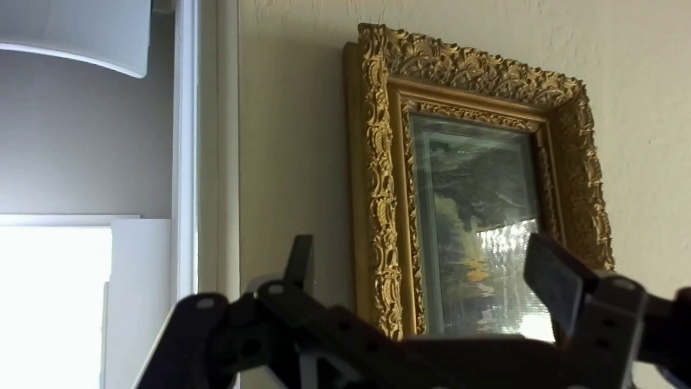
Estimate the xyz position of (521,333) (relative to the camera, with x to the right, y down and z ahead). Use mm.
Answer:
(172, 136, 395)

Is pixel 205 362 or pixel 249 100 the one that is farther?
pixel 249 100

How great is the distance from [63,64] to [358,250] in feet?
6.42

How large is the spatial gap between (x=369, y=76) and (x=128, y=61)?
1.01 m

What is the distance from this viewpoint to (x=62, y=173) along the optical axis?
5.460 feet

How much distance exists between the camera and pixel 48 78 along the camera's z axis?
1.68m

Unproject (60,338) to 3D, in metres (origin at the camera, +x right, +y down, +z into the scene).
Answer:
(-1.151, 0.567, 1.587)

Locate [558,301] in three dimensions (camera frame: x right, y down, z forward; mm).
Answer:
(72, 36, 136)

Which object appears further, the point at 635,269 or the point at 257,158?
the point at 635,269

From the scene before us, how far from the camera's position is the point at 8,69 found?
162.5 cm

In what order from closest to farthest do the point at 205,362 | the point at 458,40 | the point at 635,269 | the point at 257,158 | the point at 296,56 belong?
1. the point at 205,362
2. the point at 257,158
3. the point at 296,56
4. the point at 458,40
5. the point at 635,269

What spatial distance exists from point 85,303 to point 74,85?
935 mm

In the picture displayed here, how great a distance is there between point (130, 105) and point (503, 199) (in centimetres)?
183.8

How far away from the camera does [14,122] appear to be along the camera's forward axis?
5.277 feet

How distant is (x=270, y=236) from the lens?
323mm

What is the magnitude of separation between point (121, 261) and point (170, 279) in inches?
6.09

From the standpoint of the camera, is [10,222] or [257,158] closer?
[257,158]

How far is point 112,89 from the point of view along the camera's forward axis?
1770mm

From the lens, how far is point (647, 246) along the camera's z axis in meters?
0.55

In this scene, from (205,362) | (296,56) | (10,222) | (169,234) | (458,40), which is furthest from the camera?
(10,222)

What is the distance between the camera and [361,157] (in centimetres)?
32.6

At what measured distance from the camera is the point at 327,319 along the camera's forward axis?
9.3 centimetres

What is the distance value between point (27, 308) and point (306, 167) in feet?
5.88
